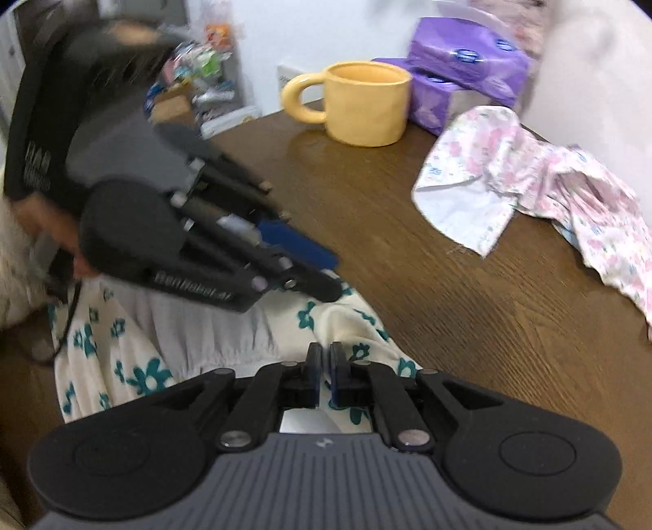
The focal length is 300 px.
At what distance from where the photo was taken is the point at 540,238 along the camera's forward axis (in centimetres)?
23.7

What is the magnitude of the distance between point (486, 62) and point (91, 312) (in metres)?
0.43

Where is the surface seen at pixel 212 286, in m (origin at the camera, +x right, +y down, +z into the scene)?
(-0.046, 0.004, 0.117)

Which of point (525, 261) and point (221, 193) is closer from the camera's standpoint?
point (221, 193)

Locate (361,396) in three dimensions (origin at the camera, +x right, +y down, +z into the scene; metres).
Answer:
(0.012, 0.040, 0.096)

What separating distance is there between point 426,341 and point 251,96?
1.59m

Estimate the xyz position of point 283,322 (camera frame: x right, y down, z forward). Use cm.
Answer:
(-2.5, 2.7, 18.0)

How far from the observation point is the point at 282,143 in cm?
32.3

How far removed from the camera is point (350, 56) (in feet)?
2.20

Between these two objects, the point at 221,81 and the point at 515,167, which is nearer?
the point at 515,167

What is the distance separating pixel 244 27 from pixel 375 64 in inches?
48.37

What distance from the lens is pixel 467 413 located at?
6.1cm

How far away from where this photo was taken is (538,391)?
0.16m

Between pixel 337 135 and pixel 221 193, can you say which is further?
pixel 337 135

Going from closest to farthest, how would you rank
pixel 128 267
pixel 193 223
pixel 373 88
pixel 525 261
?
pixel 128 267 < pixel 193 223 < pixel 525 261 < pixel 373 88

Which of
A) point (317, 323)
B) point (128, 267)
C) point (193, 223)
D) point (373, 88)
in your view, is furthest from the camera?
point (373, 88)

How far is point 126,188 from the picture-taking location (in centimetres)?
10.6

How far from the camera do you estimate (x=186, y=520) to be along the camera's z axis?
0.105 ft

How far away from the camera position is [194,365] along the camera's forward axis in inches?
6.62

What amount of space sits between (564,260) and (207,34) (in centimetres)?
181.7

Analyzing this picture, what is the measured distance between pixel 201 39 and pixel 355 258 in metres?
1.80

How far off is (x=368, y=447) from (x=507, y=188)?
0.868 feet

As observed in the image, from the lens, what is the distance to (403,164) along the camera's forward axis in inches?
11.60
